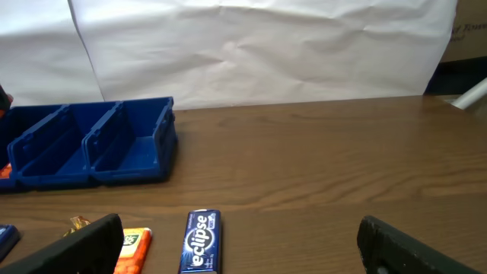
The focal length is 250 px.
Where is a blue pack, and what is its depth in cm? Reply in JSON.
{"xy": [202, 244], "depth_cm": 25.6}
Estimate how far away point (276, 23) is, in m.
0.532
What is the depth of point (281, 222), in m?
0.307
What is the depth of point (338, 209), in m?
0.321
